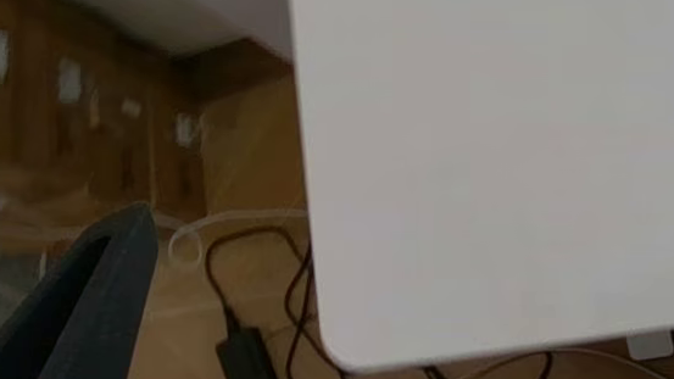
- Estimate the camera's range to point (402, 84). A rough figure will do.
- Around 52 cm.
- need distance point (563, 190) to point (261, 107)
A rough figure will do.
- Around 114 cm.
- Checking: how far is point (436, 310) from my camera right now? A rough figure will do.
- Around 48 cm.
